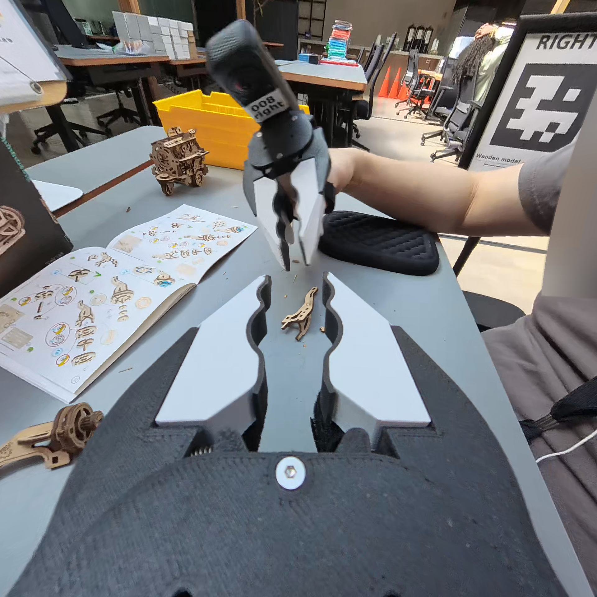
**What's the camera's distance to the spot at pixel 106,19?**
The spot at pixel 106,19 lies at roughly 430 cm from the camera.

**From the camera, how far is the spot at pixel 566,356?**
From the look of it, the spot at pixel 566,356 is 26 cm from the camera.

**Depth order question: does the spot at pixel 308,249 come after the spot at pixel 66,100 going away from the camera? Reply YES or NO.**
NO

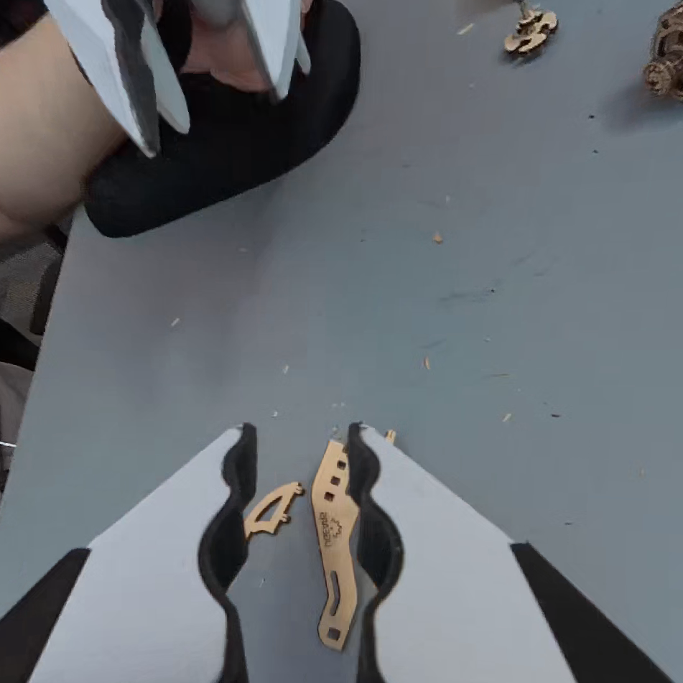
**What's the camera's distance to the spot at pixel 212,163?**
The spot at pixel 212,163 lies at roughly 34 cm from the camera.

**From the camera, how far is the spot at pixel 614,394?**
From the look of it, the spot at pixel 614,394 is 19 cm from the camera.

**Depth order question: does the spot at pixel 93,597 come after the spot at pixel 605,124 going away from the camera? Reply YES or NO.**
NO

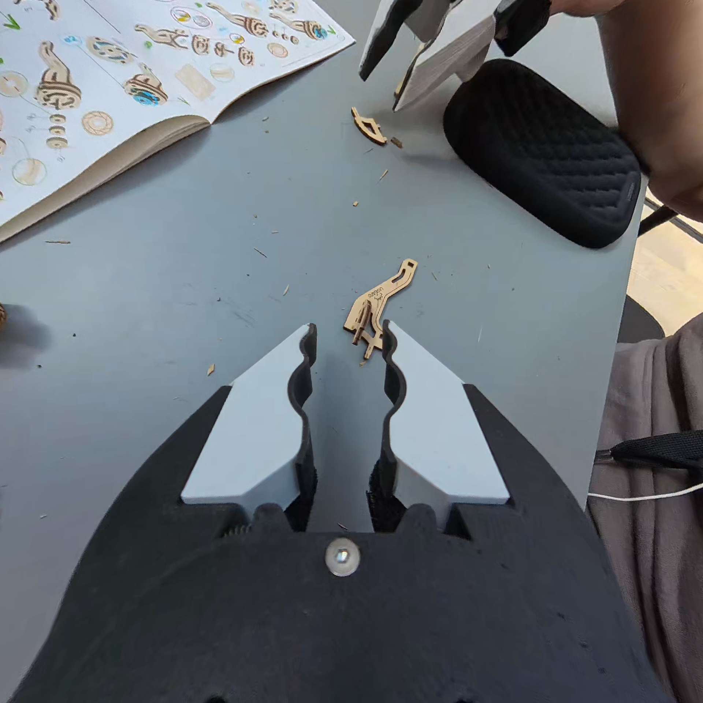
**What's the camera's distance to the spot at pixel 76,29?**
The spot at pixel 76,29 lies at roughly 17 cm from the camera.

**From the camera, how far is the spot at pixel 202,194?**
From the look of it, the spot at pixel 202,194 is 18 cm from the camera.

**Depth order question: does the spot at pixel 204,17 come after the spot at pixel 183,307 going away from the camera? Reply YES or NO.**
YES

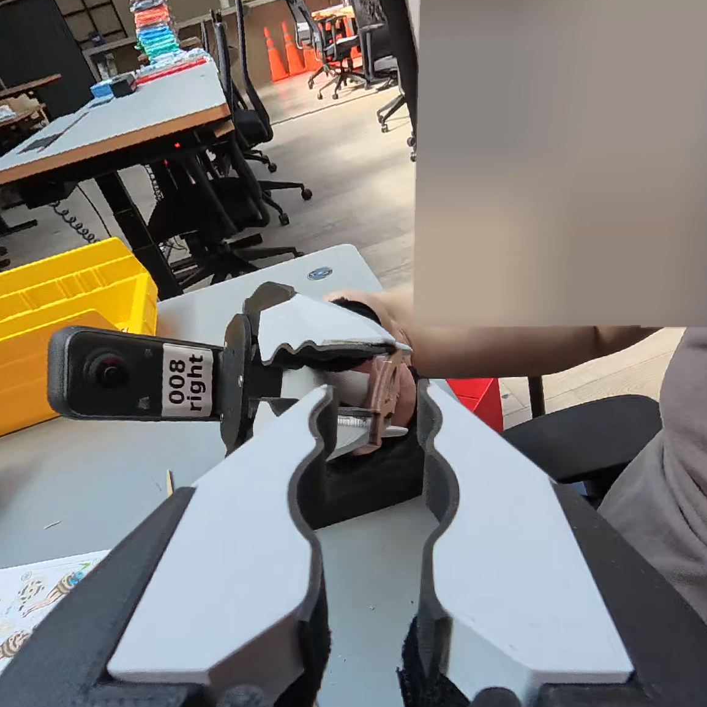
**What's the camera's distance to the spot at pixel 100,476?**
The spot at pixel 100,476 lies at roughly 45 cm from the camera.

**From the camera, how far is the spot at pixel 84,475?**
From the look of it, the spot at pixel 84,475 is 46 cm from the camera.

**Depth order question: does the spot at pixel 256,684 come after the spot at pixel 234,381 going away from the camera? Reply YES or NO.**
NO

